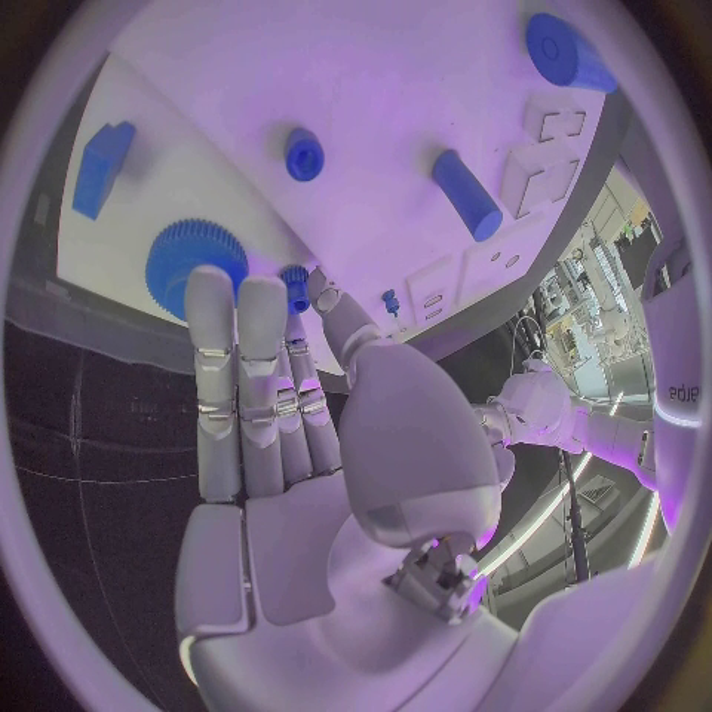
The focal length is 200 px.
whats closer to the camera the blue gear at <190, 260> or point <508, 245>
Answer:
The blue gear at <190, 260>.
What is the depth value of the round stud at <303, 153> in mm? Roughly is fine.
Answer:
52 millimetres.
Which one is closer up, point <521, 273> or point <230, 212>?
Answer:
Point <230, 212>.
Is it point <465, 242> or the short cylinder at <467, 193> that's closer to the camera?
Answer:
The short cylinder at <467, 193>.
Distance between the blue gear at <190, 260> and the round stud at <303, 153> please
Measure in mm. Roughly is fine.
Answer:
68 millimetres.
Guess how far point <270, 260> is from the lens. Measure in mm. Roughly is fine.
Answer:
116 millimetres.
